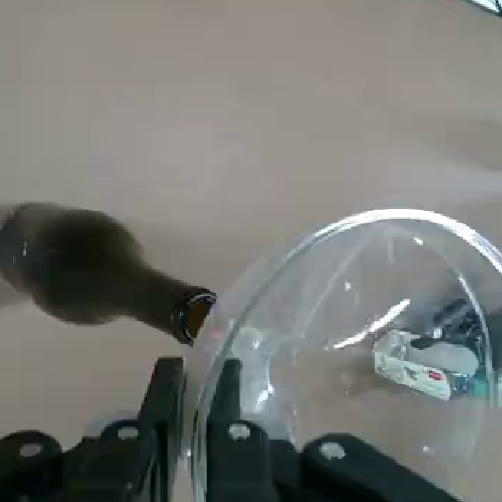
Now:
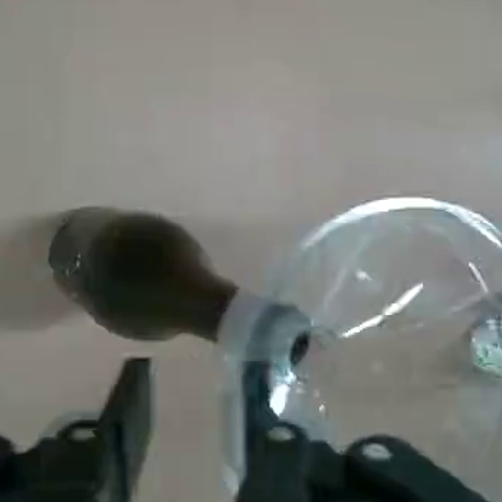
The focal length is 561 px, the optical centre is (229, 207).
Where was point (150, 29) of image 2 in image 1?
[106, 43]
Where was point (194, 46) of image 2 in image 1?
[146, 62]
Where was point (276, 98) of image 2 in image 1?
[218, 115]
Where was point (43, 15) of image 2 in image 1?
[6, 22]
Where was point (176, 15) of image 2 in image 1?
[130, 32]
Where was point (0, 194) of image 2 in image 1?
out of view
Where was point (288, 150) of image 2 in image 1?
[226, 162]
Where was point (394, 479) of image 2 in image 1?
on the gripper
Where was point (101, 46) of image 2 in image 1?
[59, 55]
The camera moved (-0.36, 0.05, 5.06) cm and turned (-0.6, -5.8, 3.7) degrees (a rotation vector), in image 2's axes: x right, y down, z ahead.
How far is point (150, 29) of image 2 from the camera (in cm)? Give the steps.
In image 1: (106, 43)
Lens distortion: small
Corrected for the turn = (106, 43) rotated by (0.6, 5.8, -3.7) degrees = (154, 46)
Disparity in y = 46 − 29 = 17 px
Pixels from centre = 46 − 207 = -161 px
Depth = (focal length × move down − pixels from centre × move ahead) / disparity = (561 × 0.05 − (-161) × 5.06) / 17 = (28.05 − (-814.66)) / 17 = 842.71 / 17 = 49.6 cm
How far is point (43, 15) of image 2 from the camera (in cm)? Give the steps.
In image 1: (6, 22)
Lens distortion: small
Corrected for the turn = (6, 22) rotated by (0.6, 5.8, -3.7) degrees = (58, 35)
Disparity in y = 35 − 15 = 20 px
Pixels from centre = 35 − 207 = -172 px
Depth = (focal length × move down − pixels from centre × move ahead) / disparity = (561 × 0.05 − (-172) × 5.06) / 20 = (28.05 − (-870.32)) / 20 = 898.37 / 20 = 44.9 cm
